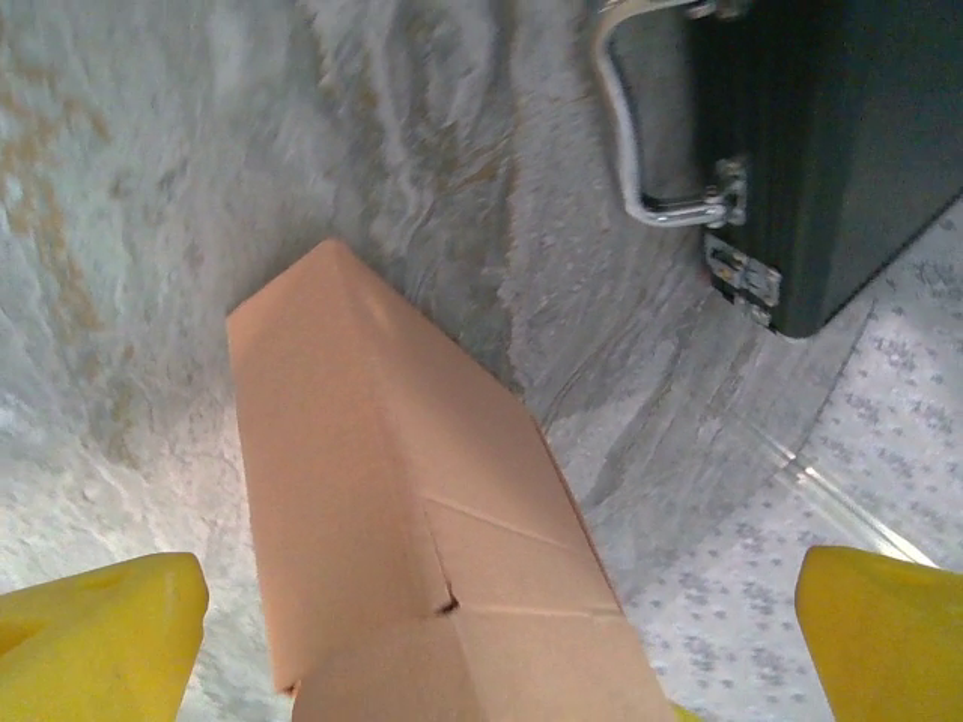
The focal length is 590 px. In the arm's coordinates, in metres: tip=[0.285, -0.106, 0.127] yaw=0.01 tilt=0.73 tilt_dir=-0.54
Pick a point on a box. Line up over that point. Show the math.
Box: pixel (437, 587)
Spot straight below the gripper: (237, 247)
Gap right in the picture ≈ -0.006 m (measured parallel to the ground, though from here the point appears right of the landing spot)
Gap up in the picture ≈ -0.012 m
Picture right, in the arm's axes = (cos(yaw), sin(yaw)) = (cos(0.01), sin(0.01)) = (1.000, 0.010)
Picture up, in the arm's axes = (-sin(yaw), cos(yaw)) = (-0.010, 1.000)
Move = gap right · picture right + gap up · picture up = -0.006 · (1.000, 0.010) + (-0.012) · (-0.010, 1.000) = (-0.006, -0.012) m
Target = tip + move = (0.285, -0.106) + (-0.006, -0.012) = (0.279, -0.118) m
Distance to move = √((-0.006)² + (-0.012)²) = 0.013 m
Already lined up (within 0.02 m)? 0.013 < 0.02, so yes
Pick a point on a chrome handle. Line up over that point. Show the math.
Chrome handle: pixel (719, 206)
Spot straight below the gripper: (237, 247)
Gap right in the picture ≈ 0.172 m
Gap up in the picture ≈ -0.035 m (measured parallel to the ground, though from here the point appears above the landing spot)
Picture right, in the arm's axes = (cos(yaw), sin(yaw)) = (cos(0.01), sin(0.01)) = (1.000, 0.010)
Picture up, in the arm's axes = (-sin(yaw), cos(yaw)) = (-0.010, 1.000)
Move = gap right · picture right + gap up · picture up = 0.172 · (1.000, 0.010) + (-0.035) · (-0.010, 1.000) = (0.172, -0.033) m
Target = tip + move = (0.285, -0.106) + (0.172, -0.033) = (0.457, -0.139) m
Distance to move = √(0.172² + (-0.033)²) = 0.175 m
Already lined up (within 0.02 m)? 0.175 ≥ 0.02, so no
